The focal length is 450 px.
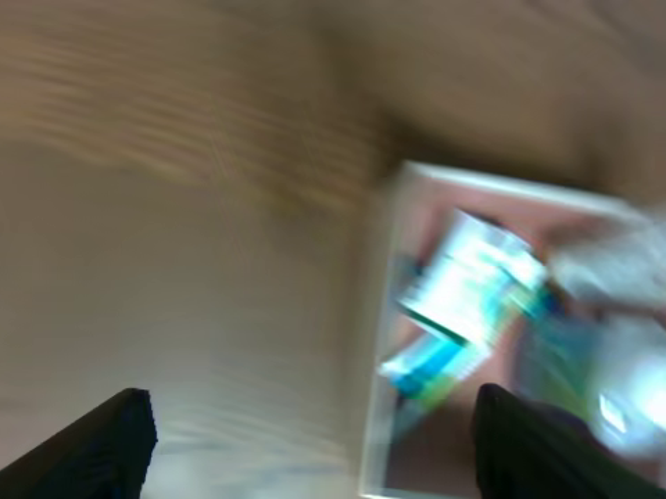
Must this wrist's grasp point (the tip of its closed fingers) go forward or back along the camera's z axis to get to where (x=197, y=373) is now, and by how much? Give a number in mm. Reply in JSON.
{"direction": "forward", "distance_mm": 228}

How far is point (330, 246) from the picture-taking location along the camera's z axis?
34.9 centimetres

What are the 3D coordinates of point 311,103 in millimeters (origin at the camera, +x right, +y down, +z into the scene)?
(-18, -116, 357)

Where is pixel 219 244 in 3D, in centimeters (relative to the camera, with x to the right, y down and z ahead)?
(-8.5, -0.4, 33.4)

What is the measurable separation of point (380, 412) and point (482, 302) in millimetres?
111

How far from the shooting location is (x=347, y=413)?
13.38 inches

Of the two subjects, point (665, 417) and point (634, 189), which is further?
point (634, 189)

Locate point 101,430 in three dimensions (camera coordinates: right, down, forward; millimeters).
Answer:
(-41, 32, 76)

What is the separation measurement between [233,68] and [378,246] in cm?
17.9

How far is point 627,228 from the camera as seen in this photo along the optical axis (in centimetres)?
29.6

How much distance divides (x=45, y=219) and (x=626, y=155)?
1.558ft

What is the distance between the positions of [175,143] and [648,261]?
321 mm

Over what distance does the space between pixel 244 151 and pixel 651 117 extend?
356 millimetres

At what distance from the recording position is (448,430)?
0.35 meters

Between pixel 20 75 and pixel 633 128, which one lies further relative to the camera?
pixel 633 128

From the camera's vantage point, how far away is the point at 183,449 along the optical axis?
316 millimetres

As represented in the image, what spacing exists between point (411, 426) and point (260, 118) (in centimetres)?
26.4

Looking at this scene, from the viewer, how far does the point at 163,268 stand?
1.064ft

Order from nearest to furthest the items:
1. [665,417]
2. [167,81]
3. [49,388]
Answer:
[665,417] → [49,388] → [167,81]

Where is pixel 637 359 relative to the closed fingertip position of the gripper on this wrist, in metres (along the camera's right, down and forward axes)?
(0.175, 0.027, 0.164)

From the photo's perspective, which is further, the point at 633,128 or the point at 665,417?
the point at 633,128

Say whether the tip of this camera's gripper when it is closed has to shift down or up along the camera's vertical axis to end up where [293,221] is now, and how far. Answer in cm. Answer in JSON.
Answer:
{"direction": "up", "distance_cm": 5.6}

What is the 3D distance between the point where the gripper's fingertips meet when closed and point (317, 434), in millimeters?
261

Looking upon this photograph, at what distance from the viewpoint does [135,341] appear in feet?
1.04

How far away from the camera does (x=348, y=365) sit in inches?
13.52

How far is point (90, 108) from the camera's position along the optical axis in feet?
1.07

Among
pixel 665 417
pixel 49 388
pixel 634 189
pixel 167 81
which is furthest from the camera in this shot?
pixel 634 189
